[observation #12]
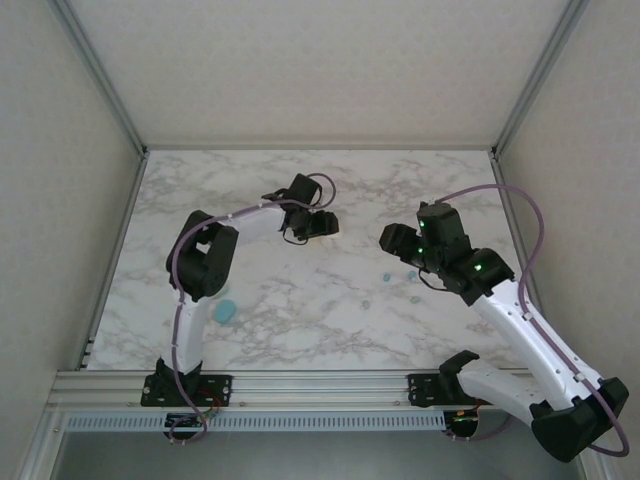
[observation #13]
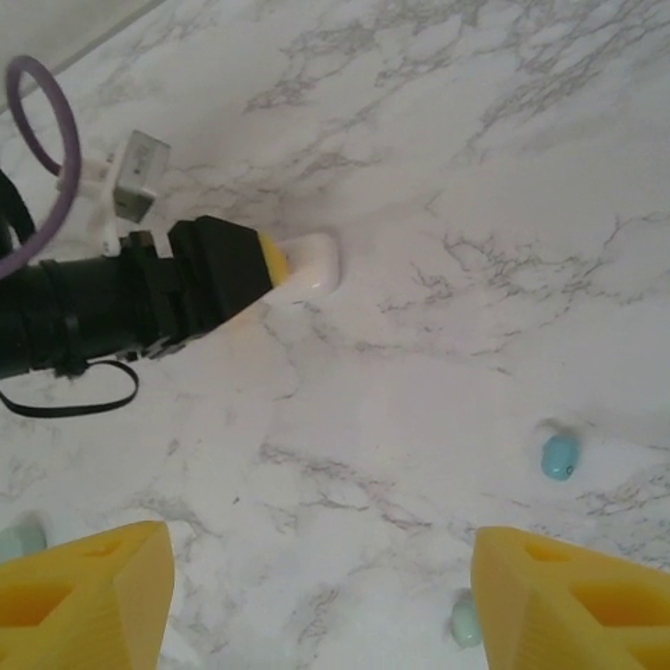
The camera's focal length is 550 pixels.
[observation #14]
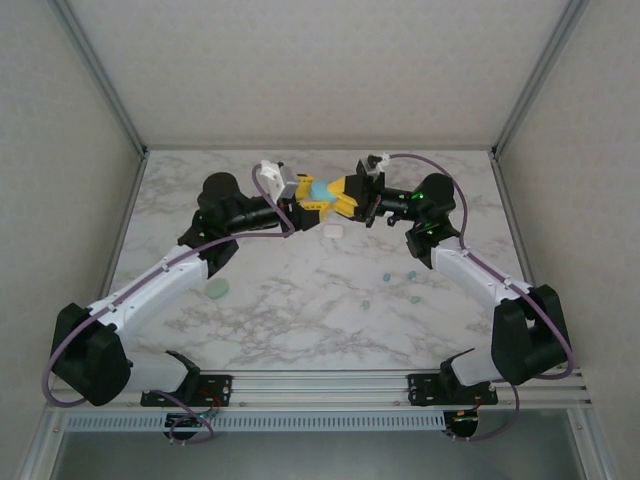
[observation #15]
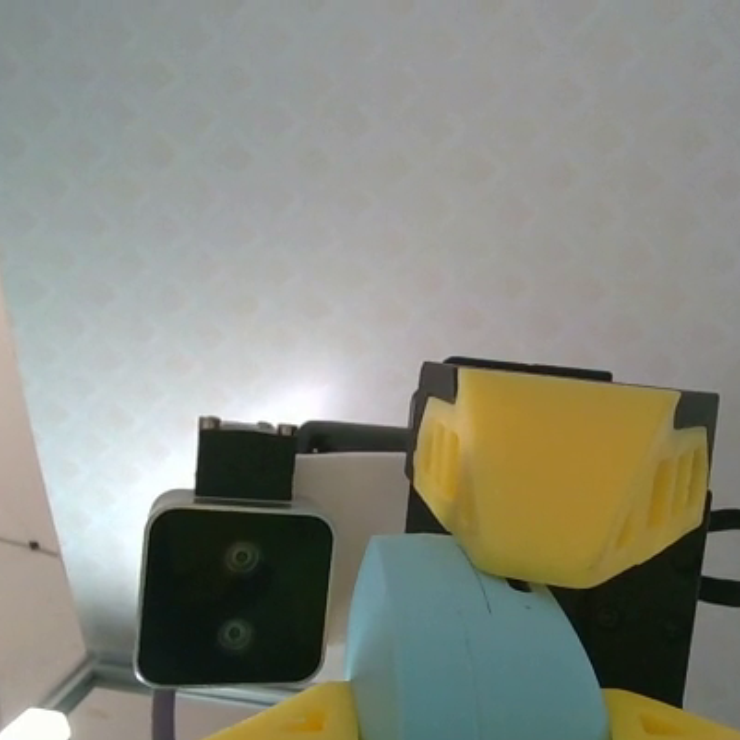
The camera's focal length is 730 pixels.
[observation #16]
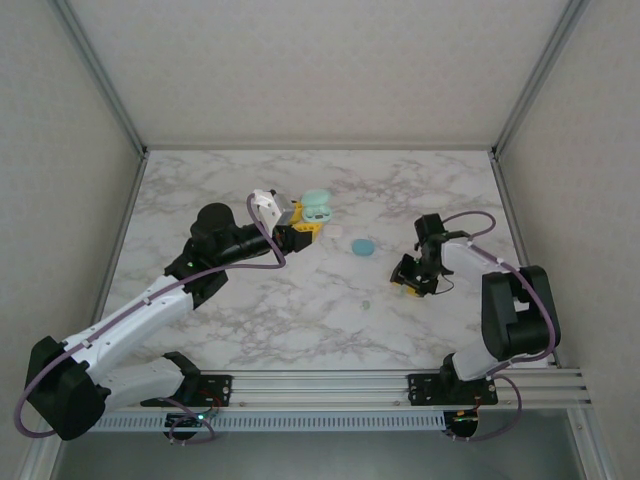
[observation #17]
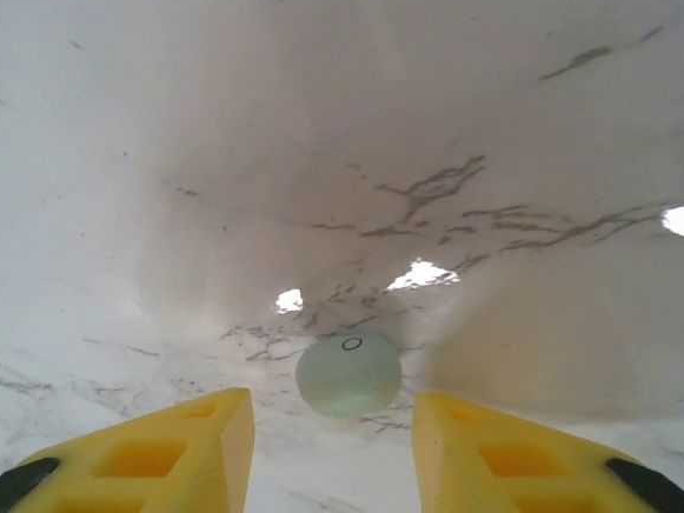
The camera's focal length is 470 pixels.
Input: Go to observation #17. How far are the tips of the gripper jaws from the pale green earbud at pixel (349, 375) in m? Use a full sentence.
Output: The distance from the fingertips to the pale green earbud at pixel (349, 375) is 0.008 meters.
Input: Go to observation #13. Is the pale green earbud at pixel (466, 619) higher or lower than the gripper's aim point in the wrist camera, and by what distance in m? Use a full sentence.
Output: In the wrist view, the vertical jog that puts the tool tip in line with the pale green earbud at pixel (466, 619) is 0.182 meters down.
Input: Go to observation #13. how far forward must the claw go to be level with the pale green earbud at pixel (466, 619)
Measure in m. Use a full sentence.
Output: Only counting the approach direction, the pale green earbud at pixel (466, 619) is forward of the fingertip plane by 0.124 meters.
